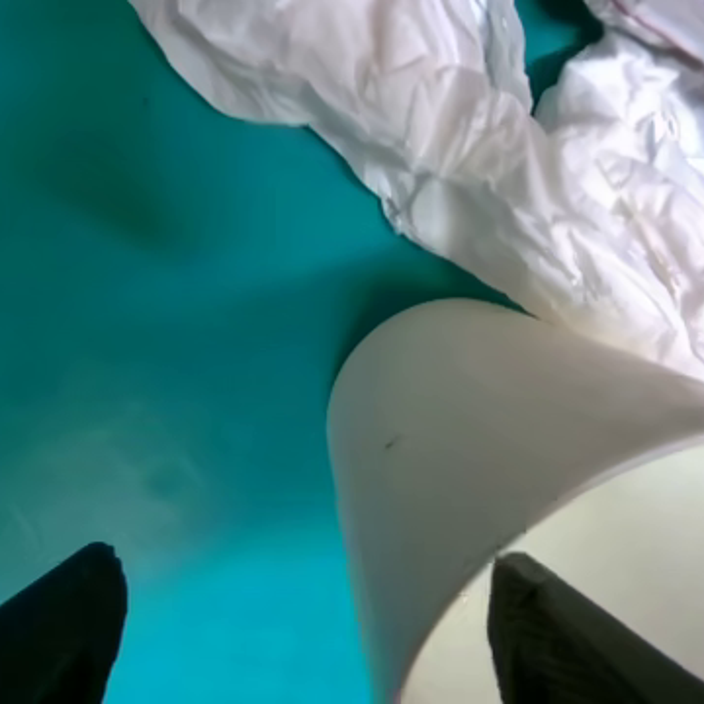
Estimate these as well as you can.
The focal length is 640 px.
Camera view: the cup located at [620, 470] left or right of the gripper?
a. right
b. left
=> a
